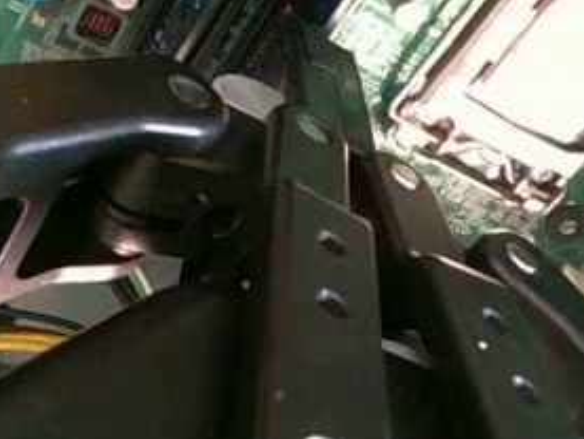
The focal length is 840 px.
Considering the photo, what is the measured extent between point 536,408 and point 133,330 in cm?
4.1

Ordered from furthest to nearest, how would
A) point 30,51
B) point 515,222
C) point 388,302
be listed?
1. point 515,222
2. point 30,51
3. point 388,302

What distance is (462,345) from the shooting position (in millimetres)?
92

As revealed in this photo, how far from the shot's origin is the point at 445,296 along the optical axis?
0.099 meters

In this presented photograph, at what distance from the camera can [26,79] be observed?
0.322ft

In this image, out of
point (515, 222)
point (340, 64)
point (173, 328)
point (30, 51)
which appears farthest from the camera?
point (515, 222)

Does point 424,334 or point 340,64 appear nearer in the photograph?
point 424,334

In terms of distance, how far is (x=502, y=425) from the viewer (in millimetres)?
83

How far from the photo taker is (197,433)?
0.074 metres

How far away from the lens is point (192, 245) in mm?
115

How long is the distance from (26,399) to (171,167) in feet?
0.154

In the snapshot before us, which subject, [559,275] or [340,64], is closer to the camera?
[559,275]

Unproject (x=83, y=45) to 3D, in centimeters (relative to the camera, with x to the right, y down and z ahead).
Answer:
(-4.7, -3.9, 18.3)

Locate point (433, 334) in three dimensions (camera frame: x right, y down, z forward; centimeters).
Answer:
(1.6, 1.3, 9.8)

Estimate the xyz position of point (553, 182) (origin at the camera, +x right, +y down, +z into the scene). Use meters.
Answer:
(0.065, -0.010, 0.212)

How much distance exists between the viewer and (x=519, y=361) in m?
0.094

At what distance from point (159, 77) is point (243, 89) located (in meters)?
0.021

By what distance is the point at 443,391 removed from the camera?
0.092 m

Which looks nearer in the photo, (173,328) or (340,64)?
(173,328)

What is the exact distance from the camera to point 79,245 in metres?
0.110

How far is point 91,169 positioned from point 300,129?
3.0 centimetres

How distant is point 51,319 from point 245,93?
0.356ft
